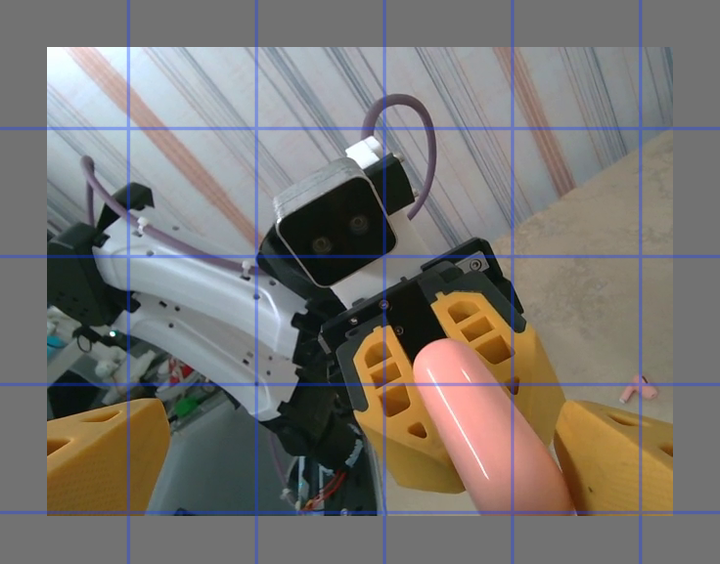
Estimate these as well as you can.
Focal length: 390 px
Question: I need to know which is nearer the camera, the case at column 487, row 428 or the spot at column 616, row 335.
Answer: the case at column 487, row 428

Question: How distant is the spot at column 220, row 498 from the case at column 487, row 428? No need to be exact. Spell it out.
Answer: twenty-seven inches

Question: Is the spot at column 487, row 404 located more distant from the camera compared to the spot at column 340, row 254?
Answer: no

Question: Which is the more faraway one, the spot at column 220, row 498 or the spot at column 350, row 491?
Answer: the spot at column 220, row 498

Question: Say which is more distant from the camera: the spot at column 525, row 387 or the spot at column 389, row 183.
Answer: the spot at column 389, row 183

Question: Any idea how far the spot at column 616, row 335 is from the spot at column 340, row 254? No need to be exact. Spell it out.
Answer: sixteen inches

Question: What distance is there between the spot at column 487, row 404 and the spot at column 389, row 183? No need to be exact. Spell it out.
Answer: four inches

